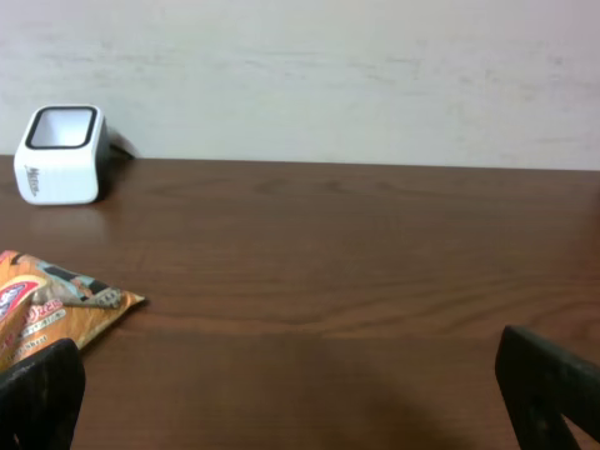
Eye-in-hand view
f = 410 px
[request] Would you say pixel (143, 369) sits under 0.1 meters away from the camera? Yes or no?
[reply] No.
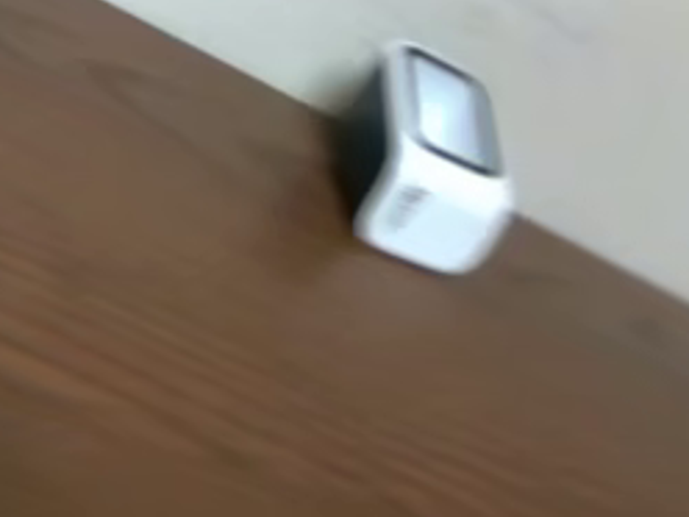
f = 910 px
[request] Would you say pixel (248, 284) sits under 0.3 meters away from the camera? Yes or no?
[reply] No.
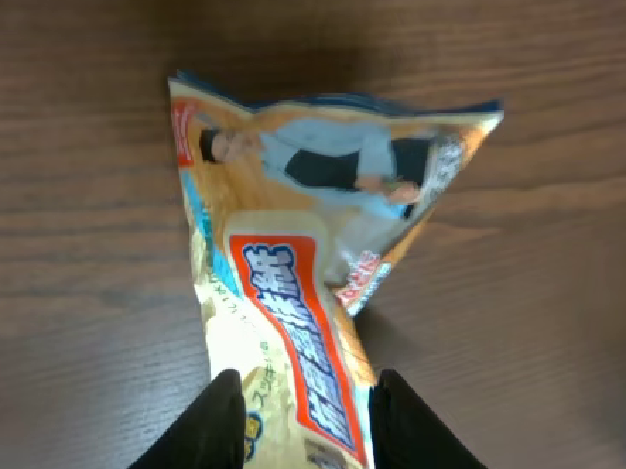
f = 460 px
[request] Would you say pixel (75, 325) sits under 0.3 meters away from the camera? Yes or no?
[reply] Yes.
